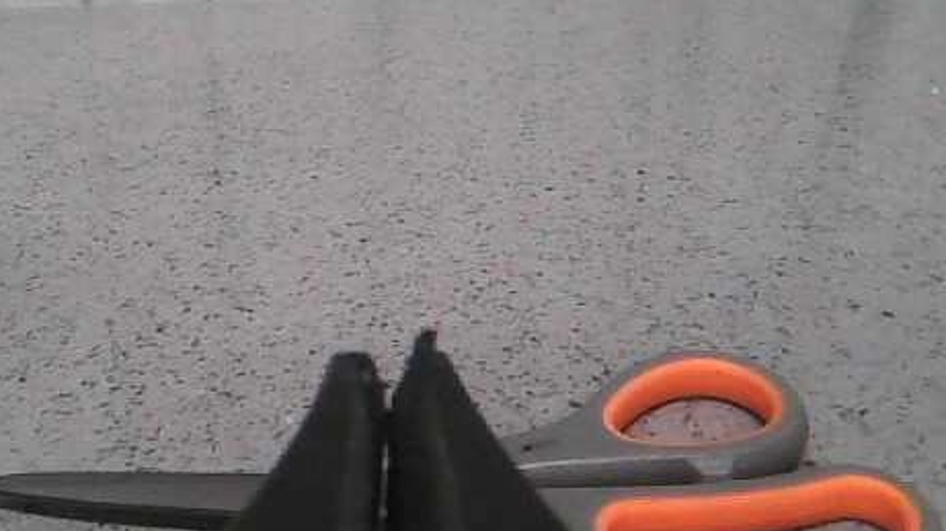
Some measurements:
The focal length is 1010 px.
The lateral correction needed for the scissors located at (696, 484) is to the right.
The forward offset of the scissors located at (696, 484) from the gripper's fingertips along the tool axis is 0.07 metres.
